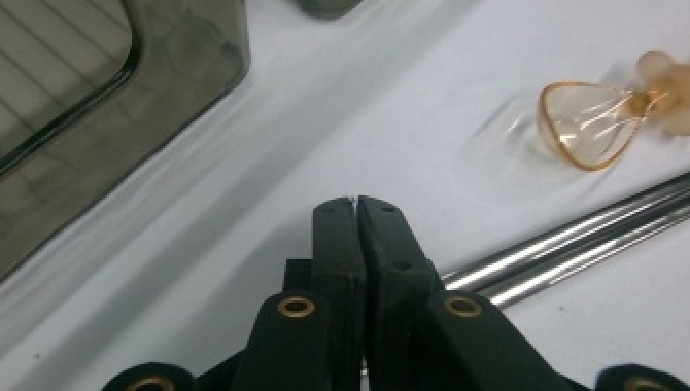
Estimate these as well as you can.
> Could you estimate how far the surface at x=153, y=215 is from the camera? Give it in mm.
About 115 mm.
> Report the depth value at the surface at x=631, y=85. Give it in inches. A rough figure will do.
About 6 in.
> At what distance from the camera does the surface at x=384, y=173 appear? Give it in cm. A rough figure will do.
About 13 cm.
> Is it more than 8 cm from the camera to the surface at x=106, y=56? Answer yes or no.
Yes.
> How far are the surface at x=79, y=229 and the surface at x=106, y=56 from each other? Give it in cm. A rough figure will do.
About 5 cm.
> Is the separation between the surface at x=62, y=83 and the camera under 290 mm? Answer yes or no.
Yes.
